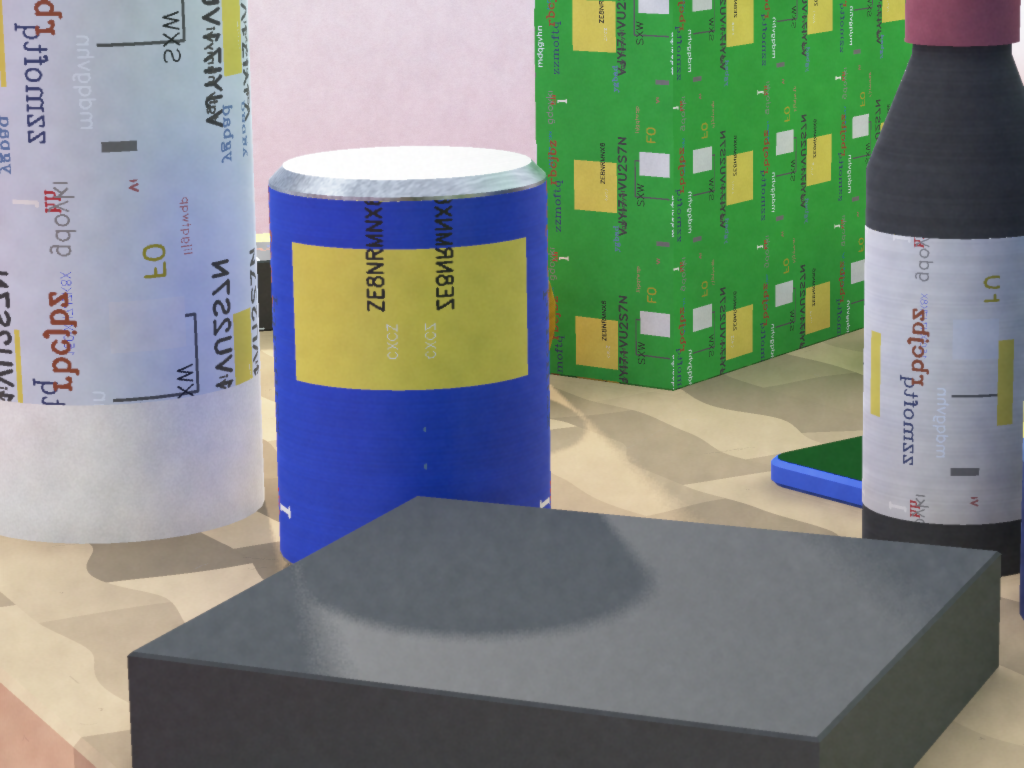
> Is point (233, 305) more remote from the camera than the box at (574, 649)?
yes
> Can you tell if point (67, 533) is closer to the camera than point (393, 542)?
no
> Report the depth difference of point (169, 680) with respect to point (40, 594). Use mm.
-151
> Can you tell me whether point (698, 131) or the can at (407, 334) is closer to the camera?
can at (407, 334)
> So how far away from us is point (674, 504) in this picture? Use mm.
824
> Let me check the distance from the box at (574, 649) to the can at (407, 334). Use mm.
149
